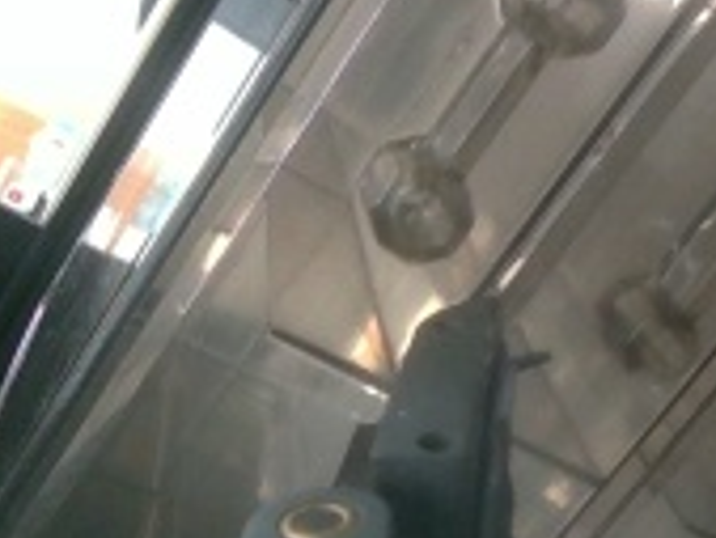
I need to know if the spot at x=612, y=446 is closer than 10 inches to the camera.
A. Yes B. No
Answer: A
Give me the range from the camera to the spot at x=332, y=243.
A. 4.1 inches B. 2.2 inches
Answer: A
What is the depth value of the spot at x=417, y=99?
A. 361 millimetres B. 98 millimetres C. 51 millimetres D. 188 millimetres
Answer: B
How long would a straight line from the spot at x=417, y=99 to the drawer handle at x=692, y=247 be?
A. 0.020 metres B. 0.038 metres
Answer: B
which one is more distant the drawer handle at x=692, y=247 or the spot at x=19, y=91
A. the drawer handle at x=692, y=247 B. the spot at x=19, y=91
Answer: B
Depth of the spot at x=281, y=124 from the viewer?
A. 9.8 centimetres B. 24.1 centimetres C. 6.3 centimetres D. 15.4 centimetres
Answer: A
